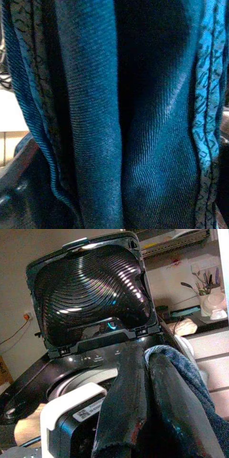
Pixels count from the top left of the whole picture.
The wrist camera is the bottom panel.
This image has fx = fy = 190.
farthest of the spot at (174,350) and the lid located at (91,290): the lid located at (91,290)
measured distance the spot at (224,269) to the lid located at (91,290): 52.1 centimeters
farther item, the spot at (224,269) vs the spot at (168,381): the spot at (224,269)
